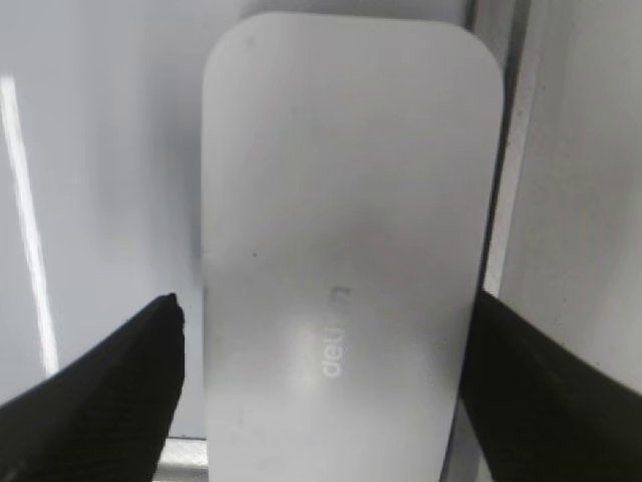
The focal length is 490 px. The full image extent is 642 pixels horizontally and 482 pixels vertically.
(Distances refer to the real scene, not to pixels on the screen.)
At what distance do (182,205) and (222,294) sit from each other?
1.59 inches

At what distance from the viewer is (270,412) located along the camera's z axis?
122mm

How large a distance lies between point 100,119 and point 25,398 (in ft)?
0.269

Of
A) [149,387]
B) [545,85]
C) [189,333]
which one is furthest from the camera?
[189,333]

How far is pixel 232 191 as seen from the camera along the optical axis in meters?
0.105

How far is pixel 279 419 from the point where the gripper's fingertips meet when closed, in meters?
0.025

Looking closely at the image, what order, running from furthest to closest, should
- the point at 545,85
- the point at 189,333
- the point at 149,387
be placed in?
1. the point at 189,333
2. the point at 545,85
3. the point at 149,387

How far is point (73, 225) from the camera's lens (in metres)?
0.145

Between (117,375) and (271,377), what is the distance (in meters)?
0.043

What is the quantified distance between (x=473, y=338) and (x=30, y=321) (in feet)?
0.438

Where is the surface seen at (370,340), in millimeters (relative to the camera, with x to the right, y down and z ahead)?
(11, 28, 115)

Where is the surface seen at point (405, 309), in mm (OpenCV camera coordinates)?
(19, 20, 113)

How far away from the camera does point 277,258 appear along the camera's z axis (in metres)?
0.109

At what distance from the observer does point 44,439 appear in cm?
6.4

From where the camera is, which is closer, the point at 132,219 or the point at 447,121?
the point at 447,121

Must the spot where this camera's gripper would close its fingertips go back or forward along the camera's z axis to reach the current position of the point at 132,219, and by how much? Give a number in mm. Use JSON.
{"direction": "forward", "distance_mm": 22}

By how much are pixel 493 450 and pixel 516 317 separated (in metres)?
0.027

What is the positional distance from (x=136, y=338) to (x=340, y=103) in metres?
0.061

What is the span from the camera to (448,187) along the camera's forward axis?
0.106 metres

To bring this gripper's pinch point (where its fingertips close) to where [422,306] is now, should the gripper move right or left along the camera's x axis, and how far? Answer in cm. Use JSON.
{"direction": "right", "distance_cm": 2.4}

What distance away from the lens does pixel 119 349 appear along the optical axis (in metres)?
0.089

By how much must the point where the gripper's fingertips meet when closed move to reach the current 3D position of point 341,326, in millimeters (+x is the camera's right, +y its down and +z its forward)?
(5, -1, -7)

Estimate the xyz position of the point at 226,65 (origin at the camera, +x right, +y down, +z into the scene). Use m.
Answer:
(-0.020, -0.032, 0.100)

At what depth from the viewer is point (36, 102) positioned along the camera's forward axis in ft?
0.440

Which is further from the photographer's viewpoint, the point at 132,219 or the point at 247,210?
the point at 132,219

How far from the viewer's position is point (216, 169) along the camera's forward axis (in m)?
0.105

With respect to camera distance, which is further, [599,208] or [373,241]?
[599,208]
